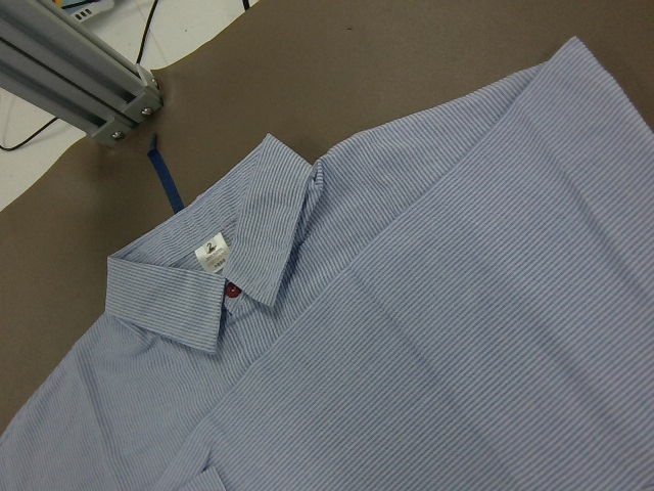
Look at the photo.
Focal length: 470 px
[request] Checking: how far is the spot at (485, 264) from my camera right now in centimeters?
[reply] Roughly 27.9 cm from the viewpoint.
[request] depth from camera for the spot at (435, 354)
Give it in centimeters.
[reply] The camera is 27.8 cm from the spot at (435, 354).
[request] From the spot at (548, 147), how far is the spot at (485, 264) in centimeters?
[reply] Around 7.8 cm.
